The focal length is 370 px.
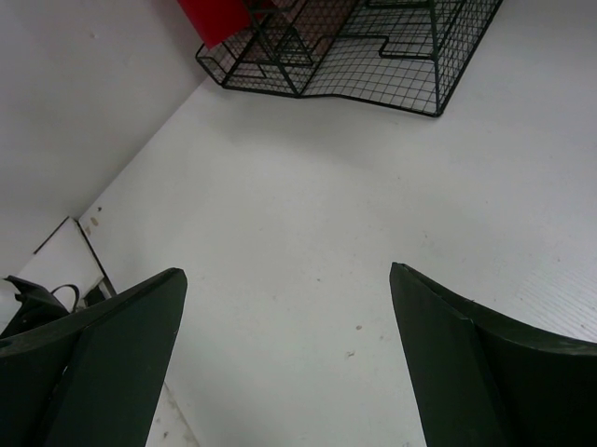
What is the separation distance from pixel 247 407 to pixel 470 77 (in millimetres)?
451

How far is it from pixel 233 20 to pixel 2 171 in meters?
0.438

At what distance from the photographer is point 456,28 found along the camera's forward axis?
468 millimetres

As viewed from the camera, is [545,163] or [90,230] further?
[90,230]

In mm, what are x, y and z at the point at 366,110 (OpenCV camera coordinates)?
(87, -153, 484)

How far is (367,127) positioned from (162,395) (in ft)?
1.357

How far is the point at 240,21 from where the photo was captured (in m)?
0.549

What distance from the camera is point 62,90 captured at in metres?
0.576

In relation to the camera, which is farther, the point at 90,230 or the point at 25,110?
the point at 90,230

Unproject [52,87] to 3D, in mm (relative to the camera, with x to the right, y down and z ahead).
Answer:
(-385, -216, 565)

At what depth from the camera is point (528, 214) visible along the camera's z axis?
1.124 ft

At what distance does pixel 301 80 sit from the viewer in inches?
22.10

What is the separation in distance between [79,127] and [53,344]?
25.93 inches

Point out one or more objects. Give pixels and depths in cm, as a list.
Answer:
- basket [373,47]: 52.7 cm

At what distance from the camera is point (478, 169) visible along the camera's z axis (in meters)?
0.383

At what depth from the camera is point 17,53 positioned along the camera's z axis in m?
0.523

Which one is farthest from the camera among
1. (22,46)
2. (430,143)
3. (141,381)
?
(22,46)

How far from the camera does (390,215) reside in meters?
0.404
